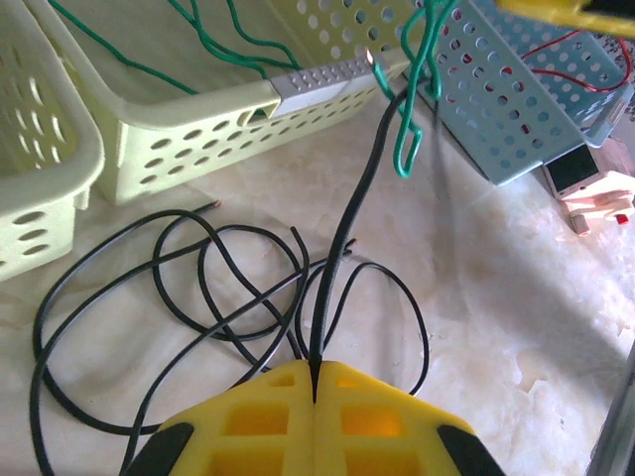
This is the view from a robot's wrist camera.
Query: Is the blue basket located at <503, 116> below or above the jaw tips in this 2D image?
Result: In the 2D image, the blue basket located at <503, 116> is above the jaw tips.
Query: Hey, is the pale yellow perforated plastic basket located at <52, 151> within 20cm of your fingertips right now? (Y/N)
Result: Y.
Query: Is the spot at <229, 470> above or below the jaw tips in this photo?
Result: The spot at <229, 470> appears below the jaw tips in the photo.
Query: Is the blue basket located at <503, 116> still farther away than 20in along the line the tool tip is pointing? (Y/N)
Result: N.
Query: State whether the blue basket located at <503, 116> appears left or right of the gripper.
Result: Should be right.
